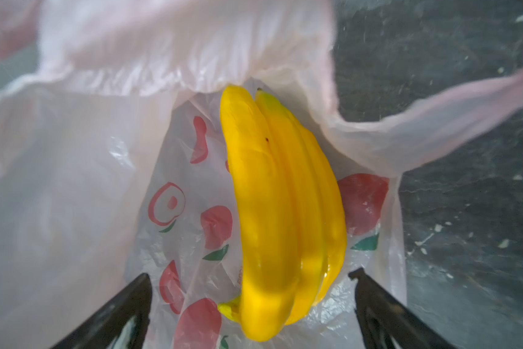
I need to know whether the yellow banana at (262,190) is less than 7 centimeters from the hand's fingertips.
Yes.
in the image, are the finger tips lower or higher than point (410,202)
Lower.
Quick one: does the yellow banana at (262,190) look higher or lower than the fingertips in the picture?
Higher.
